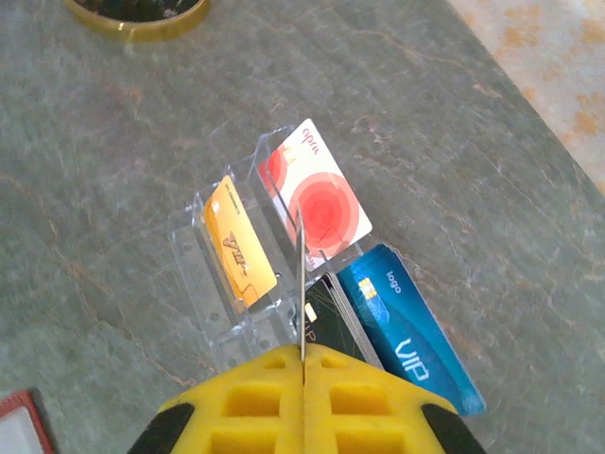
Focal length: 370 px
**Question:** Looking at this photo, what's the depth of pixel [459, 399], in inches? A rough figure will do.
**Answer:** 7 in

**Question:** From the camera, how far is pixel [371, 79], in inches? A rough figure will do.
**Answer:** 16 in

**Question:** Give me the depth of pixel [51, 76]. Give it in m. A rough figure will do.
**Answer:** 0.35 m

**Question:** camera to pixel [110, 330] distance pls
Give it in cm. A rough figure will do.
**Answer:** 27 cm

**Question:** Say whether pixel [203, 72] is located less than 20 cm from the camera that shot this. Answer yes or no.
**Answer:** no

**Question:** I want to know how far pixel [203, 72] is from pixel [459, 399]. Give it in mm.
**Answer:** 366 mm

